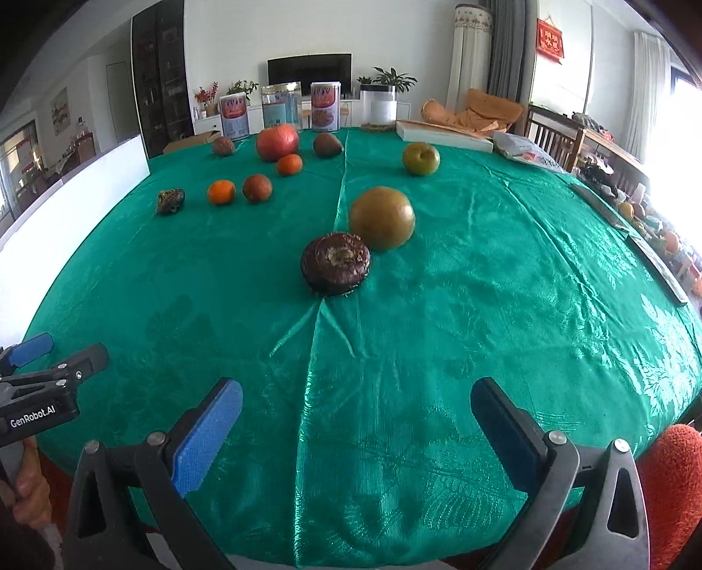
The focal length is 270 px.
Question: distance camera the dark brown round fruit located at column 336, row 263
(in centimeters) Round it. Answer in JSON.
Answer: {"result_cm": 16}

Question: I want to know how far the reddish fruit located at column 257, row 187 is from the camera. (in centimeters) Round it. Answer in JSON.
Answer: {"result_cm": 25}

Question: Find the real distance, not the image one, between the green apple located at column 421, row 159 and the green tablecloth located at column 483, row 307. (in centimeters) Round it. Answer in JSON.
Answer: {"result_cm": 23}

